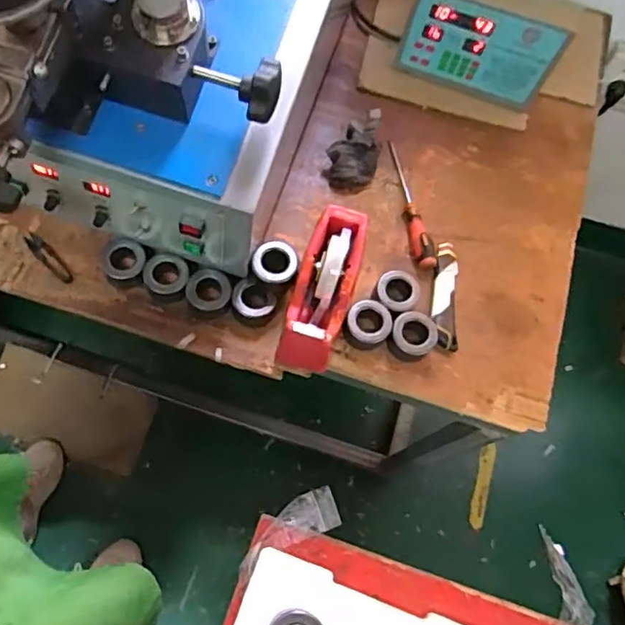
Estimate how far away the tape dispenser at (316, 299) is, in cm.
76.6
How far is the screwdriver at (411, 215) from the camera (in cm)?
85.4
